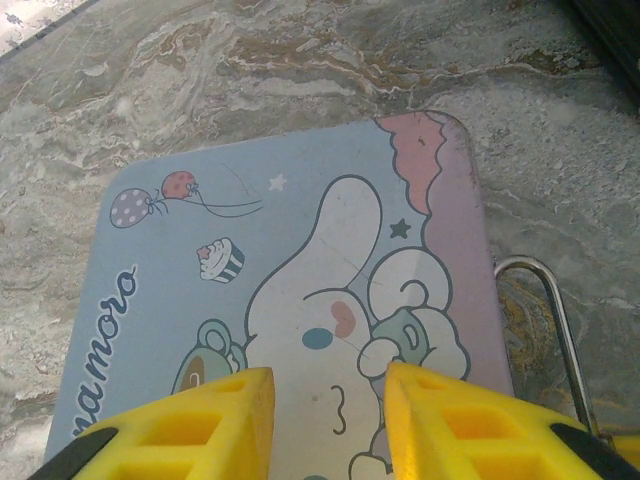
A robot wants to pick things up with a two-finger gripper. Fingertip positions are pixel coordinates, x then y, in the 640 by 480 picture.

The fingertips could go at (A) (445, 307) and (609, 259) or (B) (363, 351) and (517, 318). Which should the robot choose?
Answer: A

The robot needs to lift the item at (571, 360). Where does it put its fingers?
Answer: [[505, 326], [607, 298]]

